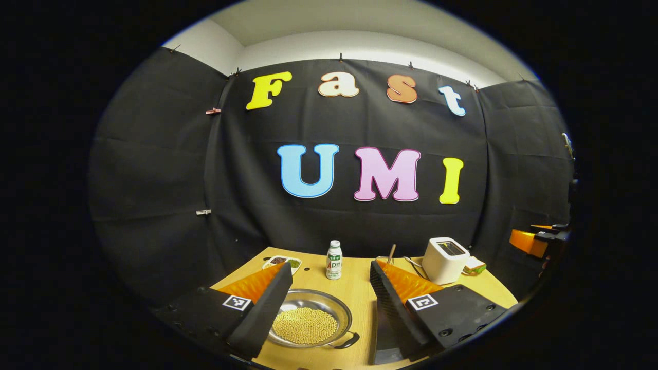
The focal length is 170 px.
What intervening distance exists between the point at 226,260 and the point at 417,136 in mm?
1495

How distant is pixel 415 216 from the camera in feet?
2.515

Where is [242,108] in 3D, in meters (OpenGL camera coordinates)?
(-0.584, 0.600, -0.867)

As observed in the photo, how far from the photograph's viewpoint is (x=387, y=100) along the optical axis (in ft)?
2.511

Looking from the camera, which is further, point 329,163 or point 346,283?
point 329,163

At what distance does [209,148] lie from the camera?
2.919 feet

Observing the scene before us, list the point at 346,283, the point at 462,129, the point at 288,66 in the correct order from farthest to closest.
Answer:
the point at 288,66 → the point at 462,129 → the point at 346,283

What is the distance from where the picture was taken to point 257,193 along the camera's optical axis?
85.4cm

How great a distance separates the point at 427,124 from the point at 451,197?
0.486 metres

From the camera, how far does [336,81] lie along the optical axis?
2.581 feet

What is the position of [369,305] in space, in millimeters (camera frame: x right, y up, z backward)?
(133, -449, -406)

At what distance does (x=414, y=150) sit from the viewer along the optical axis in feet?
2.502

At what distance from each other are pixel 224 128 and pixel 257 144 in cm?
34.1

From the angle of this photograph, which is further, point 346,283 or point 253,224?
point 253,224

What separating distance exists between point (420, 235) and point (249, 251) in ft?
3.312

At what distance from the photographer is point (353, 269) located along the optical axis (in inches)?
25.92

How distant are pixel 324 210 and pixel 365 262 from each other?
0.369 m

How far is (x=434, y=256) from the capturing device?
20.25 inches

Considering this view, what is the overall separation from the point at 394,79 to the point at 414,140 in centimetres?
46.5

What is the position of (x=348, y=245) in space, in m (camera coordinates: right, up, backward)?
(0.101, -0.353, -0.827)

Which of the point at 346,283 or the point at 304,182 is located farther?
the point at 304,182

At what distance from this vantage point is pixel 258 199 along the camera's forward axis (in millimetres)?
856

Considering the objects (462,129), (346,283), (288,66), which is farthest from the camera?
(288,66)
